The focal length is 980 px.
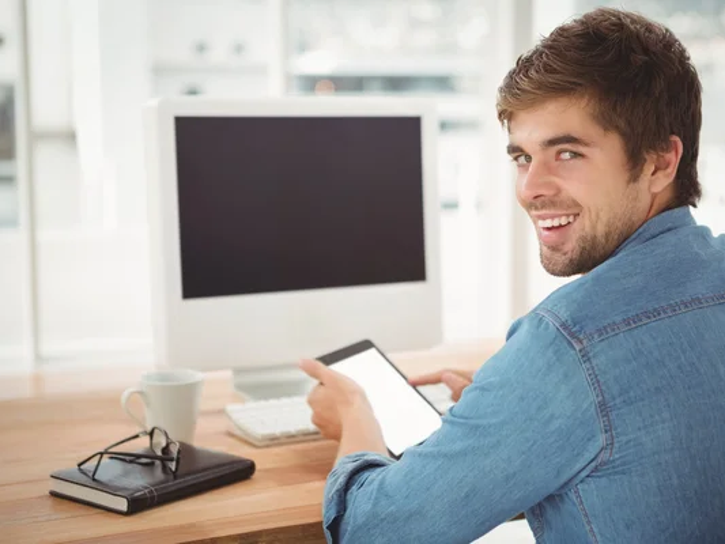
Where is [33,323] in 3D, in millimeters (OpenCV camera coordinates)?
(-1151, 178, 3450)

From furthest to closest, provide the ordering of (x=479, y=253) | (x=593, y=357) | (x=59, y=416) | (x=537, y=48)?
1. (x=479, y=253)
2. (x=59, y=416)
3. (x=537, y=48)
4. (x=593, y=357)

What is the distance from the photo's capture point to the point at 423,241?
1988mm

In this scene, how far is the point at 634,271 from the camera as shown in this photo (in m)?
1.06

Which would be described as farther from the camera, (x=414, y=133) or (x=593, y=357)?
(x=414, y=133)

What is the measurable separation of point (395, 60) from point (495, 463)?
10.1 ft

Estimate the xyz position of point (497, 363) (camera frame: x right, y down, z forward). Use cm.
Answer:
(15, 10, 107)

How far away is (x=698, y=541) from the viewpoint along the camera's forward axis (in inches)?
40.1

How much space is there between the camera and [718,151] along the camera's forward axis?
2.92m

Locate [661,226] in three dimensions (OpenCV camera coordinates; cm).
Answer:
(34, -5, 112)

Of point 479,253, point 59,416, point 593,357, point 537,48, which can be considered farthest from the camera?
point 479,253

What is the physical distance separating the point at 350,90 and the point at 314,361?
8.20 ft

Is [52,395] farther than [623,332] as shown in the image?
Yes

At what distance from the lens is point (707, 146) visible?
2.99 m

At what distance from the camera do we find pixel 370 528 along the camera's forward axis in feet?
3.65

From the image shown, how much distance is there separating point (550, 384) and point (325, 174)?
958mm

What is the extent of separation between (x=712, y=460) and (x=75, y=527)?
760 mm

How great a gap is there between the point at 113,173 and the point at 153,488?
273 cm

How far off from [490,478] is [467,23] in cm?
304

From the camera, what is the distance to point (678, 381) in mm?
1010

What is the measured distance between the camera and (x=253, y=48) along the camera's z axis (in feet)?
12.8

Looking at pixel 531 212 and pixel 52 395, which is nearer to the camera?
pixel 531 212

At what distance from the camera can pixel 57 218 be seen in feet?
12.8
